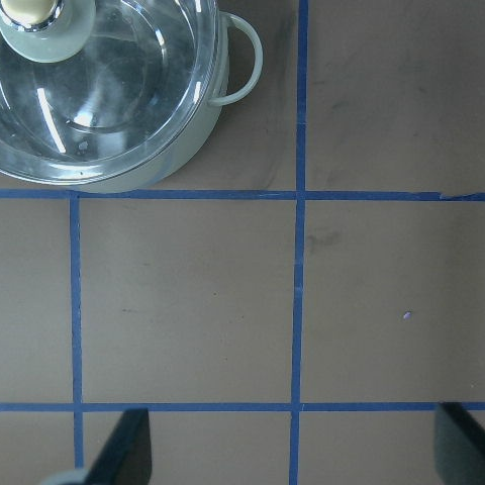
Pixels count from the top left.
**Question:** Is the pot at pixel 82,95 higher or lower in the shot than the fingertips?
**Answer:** Higher.

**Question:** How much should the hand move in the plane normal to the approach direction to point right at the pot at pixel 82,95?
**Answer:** Left by 6.3 inches / up by 6.4 inches.

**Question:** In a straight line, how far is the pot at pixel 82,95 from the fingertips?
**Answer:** About 13.5 inches.

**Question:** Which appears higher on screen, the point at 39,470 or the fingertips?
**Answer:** The fingertips.

